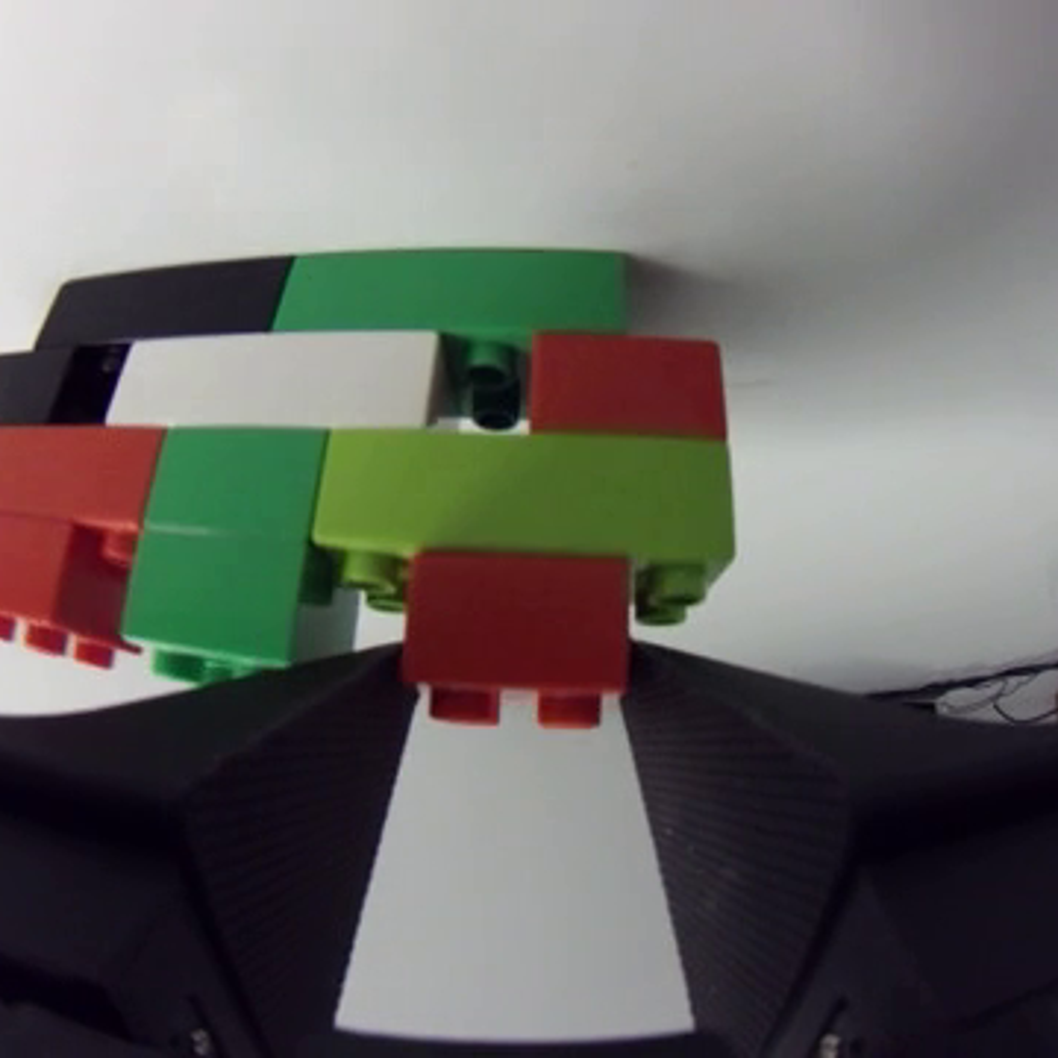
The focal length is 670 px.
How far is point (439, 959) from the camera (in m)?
0.54
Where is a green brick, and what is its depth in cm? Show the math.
Location: (559, 495)
Edge pixels: (316, 516), (733, 533)
Span in the image = sqrt((733 - 316)^2 + (533 - 516)^2) = 417 px
Physical span ≈ 8.1 cm
Distance = focal length * physical span / span in the image = 670 * 8.1 / 417 = 13.0 cm
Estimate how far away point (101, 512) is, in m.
0.13
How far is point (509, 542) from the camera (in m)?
0.12
